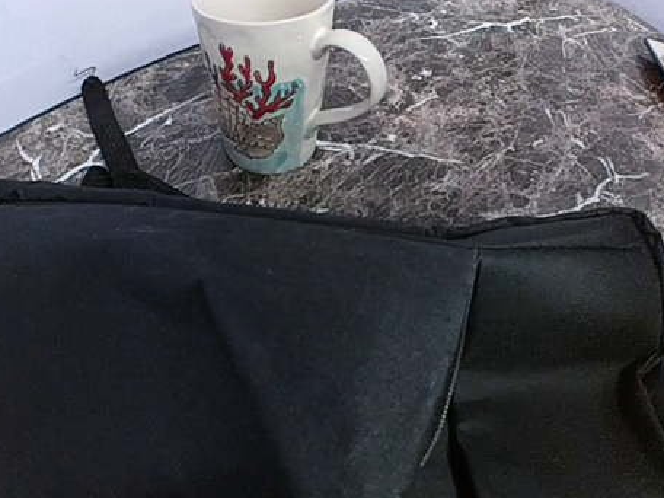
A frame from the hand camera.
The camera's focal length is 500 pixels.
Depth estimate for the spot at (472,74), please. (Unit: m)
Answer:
0.475
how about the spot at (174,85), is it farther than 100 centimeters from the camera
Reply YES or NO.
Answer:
NO
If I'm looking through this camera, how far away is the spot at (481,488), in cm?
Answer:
15.8
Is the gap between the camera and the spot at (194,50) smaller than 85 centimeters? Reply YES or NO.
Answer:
YES
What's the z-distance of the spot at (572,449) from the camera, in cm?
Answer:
17.1
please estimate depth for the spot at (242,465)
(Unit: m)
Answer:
0.144
